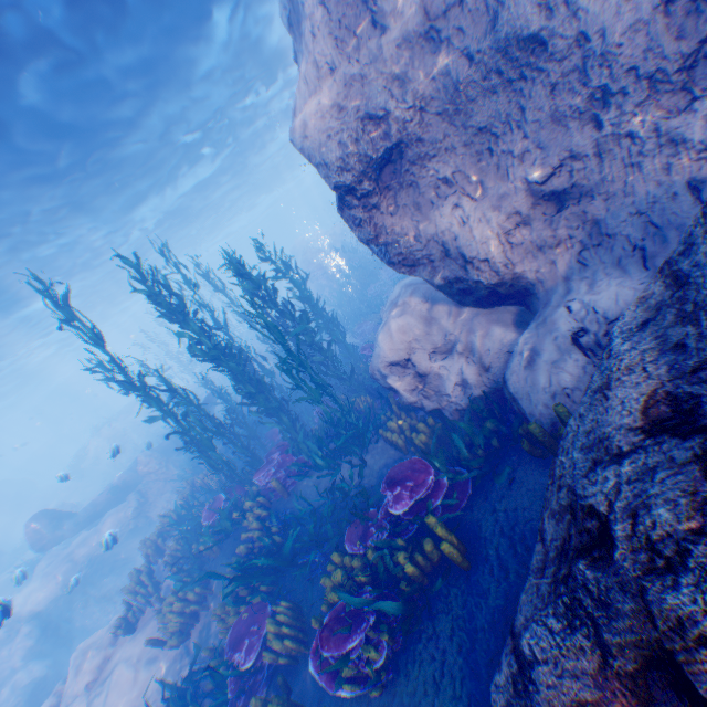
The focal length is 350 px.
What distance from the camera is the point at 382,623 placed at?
4691 millimetres

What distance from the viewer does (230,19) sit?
12.4 metres

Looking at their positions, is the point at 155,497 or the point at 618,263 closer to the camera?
the point at 618,263

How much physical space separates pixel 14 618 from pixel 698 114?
29054 millimetres

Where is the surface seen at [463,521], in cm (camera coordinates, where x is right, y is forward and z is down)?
(169, 544, 259)

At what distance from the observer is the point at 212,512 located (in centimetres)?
991

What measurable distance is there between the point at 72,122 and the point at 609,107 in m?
14.6

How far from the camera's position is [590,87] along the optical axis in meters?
4.75

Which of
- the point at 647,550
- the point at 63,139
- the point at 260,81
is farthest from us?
the point at 260,81

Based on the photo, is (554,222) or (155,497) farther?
(155,497)

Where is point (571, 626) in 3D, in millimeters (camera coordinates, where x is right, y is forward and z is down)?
(1701, 2756, 2131)

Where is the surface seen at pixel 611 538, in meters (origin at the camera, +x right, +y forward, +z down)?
(1.90, 2.60, 1.36)

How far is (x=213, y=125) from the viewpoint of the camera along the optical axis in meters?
18.7

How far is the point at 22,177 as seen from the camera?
11906 millimetres

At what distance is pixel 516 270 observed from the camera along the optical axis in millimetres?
5746

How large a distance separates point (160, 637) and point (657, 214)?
43.9 feet

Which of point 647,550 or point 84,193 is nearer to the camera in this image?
point 647,550

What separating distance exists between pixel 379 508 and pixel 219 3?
1563 centimetres

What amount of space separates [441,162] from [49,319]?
3375cm

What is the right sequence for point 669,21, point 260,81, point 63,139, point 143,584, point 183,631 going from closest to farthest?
1. point 669,21
2. point 183,631
3. point 143,584
4. point 63,139
5. point 260,81

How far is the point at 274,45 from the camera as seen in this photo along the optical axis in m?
16.0

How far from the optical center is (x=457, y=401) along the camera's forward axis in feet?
22.6

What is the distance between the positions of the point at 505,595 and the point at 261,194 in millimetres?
49960
